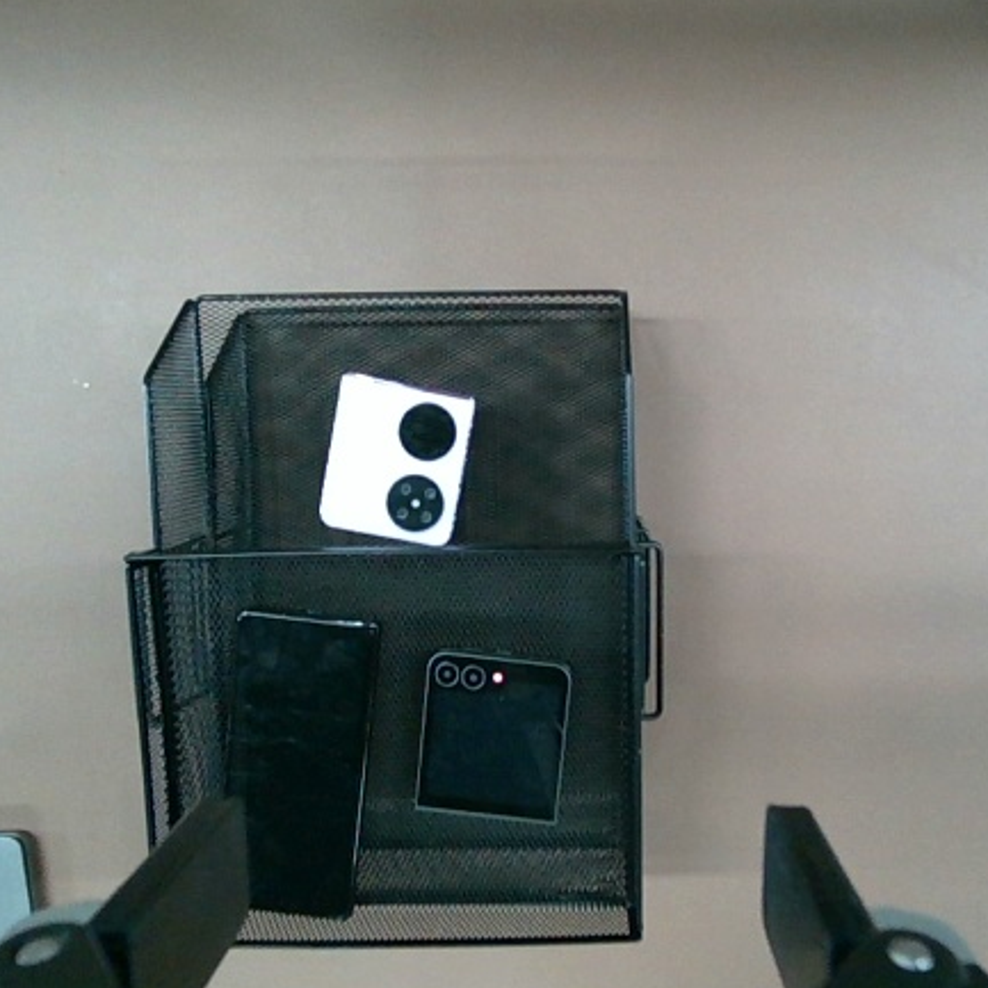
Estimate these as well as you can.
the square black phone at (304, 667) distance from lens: 17.5 in
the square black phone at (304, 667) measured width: 2.7 in
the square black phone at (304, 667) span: 6.0 in
